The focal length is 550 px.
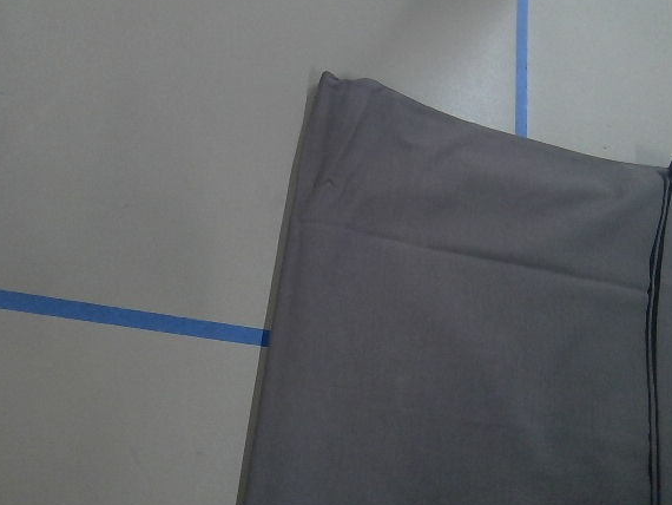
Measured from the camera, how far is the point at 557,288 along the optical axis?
0.39 metres

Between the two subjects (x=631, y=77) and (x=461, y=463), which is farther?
(x=631, y=77)

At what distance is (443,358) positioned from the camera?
34.9cm

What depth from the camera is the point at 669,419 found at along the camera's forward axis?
0.38m

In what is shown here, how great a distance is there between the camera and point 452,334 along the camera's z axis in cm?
35.5

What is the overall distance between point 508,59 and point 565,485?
31.0 cm

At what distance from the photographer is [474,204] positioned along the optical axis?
1.266 feet

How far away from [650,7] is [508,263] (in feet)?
0.97

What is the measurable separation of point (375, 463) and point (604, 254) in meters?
0.23

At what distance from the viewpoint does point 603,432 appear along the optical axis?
363 millimetres

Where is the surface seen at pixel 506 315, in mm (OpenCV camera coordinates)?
(114, 42, 369)

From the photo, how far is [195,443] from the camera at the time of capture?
0.986ft

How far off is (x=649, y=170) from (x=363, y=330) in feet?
0.90

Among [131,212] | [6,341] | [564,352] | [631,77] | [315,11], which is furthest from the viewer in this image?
[631,77]

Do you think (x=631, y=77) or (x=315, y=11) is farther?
(x=631, y=77)

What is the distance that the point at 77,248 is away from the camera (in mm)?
312

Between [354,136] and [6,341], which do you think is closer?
[6,341]

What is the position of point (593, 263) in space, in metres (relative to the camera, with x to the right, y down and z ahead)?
(0.186, 0.008, 0.398)

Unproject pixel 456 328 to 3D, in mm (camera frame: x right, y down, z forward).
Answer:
(78, 49, 357)

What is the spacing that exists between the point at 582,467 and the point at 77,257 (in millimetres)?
338

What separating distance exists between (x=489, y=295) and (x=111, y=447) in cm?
24.9

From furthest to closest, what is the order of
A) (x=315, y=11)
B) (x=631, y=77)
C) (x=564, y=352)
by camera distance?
(x=631, y=77)
(x=315, y=11)
(x=564, y=352)

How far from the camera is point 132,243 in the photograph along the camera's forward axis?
32.0cm
